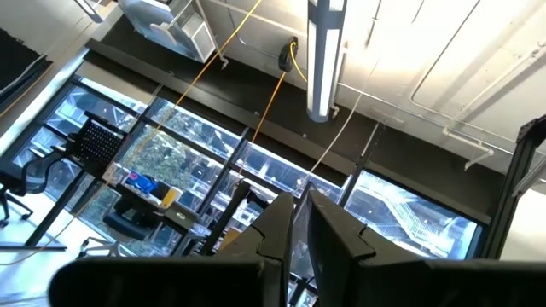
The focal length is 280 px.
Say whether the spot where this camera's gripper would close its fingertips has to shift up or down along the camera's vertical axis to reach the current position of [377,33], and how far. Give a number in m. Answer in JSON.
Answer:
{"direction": "up", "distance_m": 1.036}

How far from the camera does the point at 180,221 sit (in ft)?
6.663

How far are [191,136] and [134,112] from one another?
84.3 cm

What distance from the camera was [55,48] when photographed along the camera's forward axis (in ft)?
11.633

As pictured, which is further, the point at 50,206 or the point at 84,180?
the point at 50,206

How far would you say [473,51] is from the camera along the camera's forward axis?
80.13 inches

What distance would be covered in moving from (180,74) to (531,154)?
3.678 meters

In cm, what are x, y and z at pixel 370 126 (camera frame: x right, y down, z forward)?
(114.8, -35.9, 333.0)

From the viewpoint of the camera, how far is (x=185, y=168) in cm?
352.5

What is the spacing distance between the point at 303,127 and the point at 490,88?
6.045 feet

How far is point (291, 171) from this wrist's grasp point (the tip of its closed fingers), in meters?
3.321

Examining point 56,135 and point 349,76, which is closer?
point 349,76

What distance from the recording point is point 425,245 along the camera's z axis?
124.38 inches

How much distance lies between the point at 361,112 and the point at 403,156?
0.718 meters

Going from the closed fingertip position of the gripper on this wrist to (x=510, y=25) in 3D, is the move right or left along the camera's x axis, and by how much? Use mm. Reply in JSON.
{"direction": "right", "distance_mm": 1507}

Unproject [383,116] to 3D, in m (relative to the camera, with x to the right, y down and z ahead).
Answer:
(1.251, -0.464, 3.195)

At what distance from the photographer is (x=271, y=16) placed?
2.716 m

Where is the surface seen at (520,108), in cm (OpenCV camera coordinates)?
(202.8, -39.4, 225.8)

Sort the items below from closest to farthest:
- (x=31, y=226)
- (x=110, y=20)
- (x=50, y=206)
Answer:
1. (x=31, y=226)
2. (x=50, y=206)
3. (x=110, y=20)

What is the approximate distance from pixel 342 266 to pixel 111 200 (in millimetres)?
3894

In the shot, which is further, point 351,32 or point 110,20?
point 110,20

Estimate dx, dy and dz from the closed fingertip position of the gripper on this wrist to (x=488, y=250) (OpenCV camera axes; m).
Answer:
(0.577, 0.240, 0.644)

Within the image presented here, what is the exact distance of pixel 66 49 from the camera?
3656 millimetres

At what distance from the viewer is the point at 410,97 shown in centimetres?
272.7

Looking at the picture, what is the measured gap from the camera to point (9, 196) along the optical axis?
2.749 m

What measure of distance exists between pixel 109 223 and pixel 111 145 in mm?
1268

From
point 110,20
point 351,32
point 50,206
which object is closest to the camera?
point 351,32
